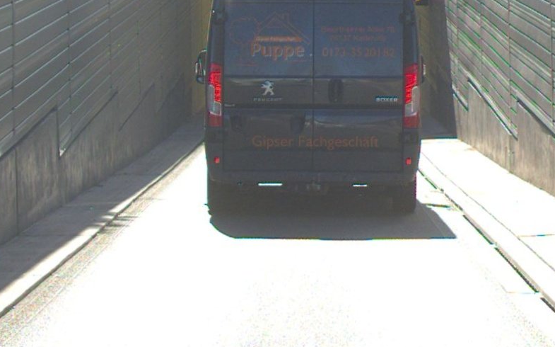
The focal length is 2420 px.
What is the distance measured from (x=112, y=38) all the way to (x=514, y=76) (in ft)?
24.2

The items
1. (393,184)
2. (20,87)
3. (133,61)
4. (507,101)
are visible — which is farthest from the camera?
(507,101)

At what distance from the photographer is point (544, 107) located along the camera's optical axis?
91.9 ft

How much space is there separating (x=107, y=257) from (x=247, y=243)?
1.79 metres

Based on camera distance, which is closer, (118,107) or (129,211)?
(129,211)

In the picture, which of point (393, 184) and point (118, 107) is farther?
point (118, 107)

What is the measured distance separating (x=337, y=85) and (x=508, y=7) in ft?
38.2

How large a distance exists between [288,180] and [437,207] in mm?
2327

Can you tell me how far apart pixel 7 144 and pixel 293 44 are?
15.6 feet

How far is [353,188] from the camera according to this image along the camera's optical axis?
71.9 ft

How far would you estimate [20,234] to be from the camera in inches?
733

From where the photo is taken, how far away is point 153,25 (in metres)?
33.2

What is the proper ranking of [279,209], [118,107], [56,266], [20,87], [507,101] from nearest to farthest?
[56,266]
[20,87]
[279,209]
[118,107]
[507,101]

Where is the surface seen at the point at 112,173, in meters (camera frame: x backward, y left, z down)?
(-27.05, 1.84, 0.00)

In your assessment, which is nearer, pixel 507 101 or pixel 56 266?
pixel 56 266

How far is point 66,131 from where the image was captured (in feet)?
72.3

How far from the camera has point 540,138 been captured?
2831 cm

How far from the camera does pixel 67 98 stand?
874 inches

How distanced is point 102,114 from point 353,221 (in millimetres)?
4613

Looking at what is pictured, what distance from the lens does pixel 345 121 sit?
22.0 m

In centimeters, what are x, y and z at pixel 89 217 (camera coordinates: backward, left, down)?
(-2154, 167, 39)

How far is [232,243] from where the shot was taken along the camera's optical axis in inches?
770

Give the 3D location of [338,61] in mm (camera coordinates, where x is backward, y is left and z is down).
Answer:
(-21959, -553, -1010)
